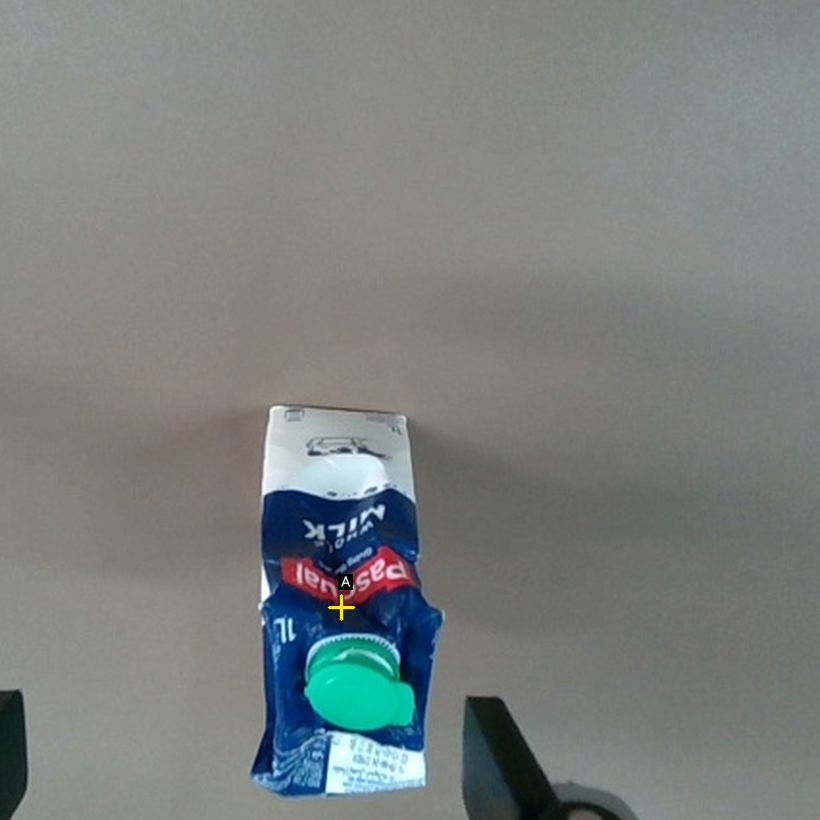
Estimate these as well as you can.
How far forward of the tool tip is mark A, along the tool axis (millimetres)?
Roughly 90 millimeters.

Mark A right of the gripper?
Yes

